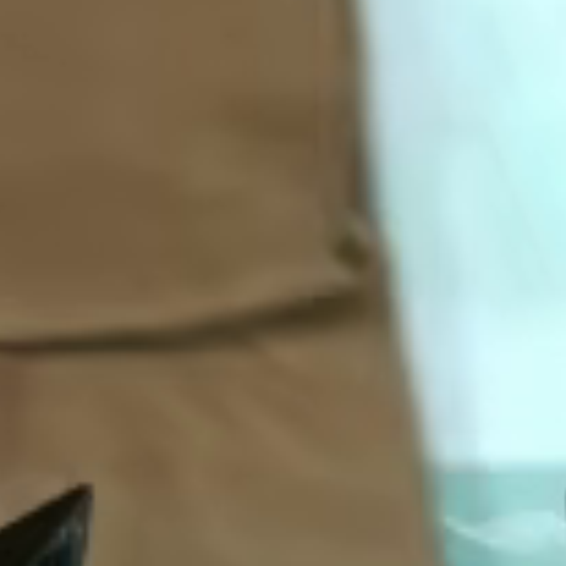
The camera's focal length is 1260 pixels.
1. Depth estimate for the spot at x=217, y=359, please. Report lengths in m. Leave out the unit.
0.300
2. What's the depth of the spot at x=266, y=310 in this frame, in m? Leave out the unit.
0.285
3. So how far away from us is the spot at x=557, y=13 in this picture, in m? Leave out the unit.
0.230
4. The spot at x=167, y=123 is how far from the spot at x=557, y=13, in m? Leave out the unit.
0.086
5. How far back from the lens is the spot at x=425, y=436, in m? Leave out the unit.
0.291
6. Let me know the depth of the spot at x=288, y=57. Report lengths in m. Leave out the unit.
0.251
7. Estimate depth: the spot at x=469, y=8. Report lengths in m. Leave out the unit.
0.235
